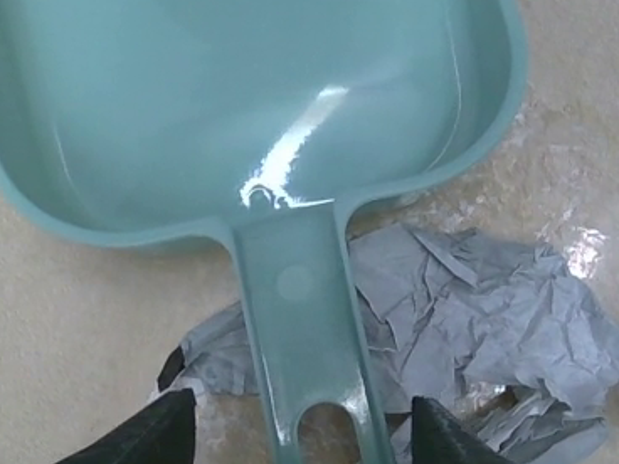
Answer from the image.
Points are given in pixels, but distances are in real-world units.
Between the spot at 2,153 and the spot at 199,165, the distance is 5.0cm.
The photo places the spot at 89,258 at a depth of 18.9cm.
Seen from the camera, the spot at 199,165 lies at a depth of 19.1cm.
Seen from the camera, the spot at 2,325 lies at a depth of 18.6cm.
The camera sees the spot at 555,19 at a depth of 19.9cm.
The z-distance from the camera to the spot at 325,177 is 19.0cm.
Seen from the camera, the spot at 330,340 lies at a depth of 15.1cm.
